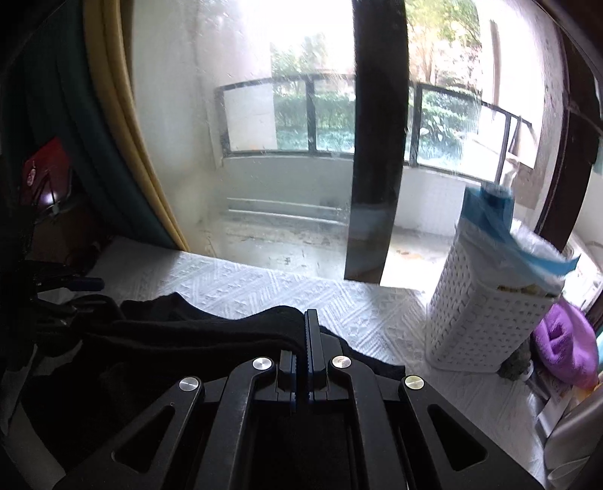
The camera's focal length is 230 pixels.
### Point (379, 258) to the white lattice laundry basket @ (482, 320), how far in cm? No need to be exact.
22 centimeters

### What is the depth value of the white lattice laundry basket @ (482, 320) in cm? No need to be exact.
13 centimeters

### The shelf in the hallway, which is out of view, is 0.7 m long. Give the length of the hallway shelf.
0.7 m

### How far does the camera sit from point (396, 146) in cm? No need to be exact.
24 centimeters

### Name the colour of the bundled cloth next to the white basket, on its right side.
Purple.

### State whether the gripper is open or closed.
The gripper appears closed, with its fingers meeting in the middle.

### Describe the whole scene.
A black gripper reaches over a white patterned surface with dark fabric lying on it. A white perforated basket and a purple cloth are on the right, and a teal and yellow curtain hangs on the left. Behind them, large windows look out onto a balcony with a dark railing and greenery beyond.

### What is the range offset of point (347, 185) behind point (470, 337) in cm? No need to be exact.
16 centimeters

